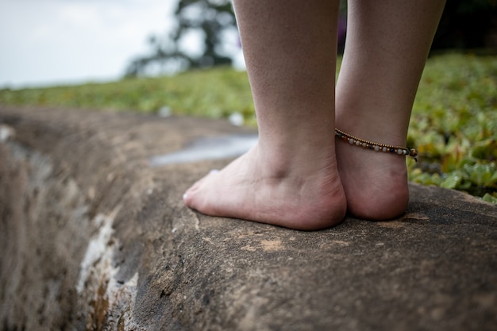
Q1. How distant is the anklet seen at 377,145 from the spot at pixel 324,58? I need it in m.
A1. ~0.128 meters

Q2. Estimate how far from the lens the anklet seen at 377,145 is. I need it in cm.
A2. ~68.9 centimeters

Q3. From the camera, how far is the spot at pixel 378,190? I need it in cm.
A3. ~67.9 centimeters

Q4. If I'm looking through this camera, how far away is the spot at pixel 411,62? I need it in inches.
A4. ~26.0 inches

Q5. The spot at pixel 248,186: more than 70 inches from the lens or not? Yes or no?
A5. no

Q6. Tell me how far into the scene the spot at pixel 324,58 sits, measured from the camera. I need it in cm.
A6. ~63.5 centimeters

